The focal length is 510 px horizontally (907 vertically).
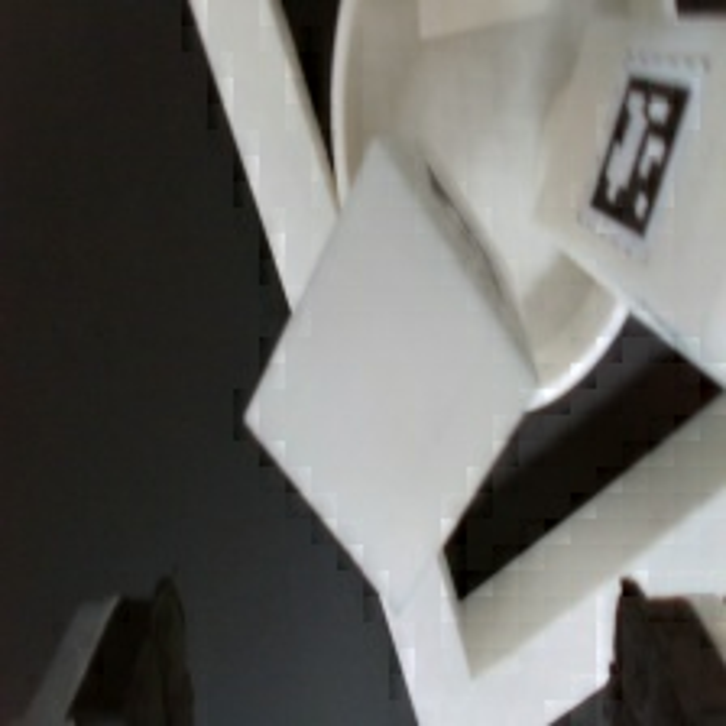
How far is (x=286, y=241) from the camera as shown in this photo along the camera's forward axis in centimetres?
15.4

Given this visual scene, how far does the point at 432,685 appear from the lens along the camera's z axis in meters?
0.17

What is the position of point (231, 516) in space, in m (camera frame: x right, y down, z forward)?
(-0.053, 0.035, 0.201)

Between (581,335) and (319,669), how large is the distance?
0.12m

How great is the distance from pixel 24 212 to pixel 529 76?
18.1 centimetres

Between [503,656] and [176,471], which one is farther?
[176,471]

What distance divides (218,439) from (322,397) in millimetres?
122

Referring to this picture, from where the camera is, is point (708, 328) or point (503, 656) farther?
point (503, 656)

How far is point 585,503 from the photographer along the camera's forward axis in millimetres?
195

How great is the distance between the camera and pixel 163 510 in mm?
201

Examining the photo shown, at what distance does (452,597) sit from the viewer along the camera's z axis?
0.18m

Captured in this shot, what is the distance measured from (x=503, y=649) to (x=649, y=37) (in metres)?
0.11

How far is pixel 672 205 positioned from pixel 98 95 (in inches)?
6.99

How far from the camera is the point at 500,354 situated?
0.271ft

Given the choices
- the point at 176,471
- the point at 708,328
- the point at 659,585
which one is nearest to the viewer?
the point at 708,328

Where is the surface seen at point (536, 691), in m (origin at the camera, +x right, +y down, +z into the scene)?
(0.057, 0.064, 0.174)

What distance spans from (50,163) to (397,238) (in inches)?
6.29

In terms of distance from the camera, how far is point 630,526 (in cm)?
17.6

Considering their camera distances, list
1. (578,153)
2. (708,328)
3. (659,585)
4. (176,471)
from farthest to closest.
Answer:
(176,471)
(659,585)
(578,153)
(708,328)

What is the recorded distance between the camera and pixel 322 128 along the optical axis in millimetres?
180

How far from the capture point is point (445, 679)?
17.4cm

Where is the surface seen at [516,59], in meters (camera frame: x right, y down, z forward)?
(0.049, -0.055, 0.170)
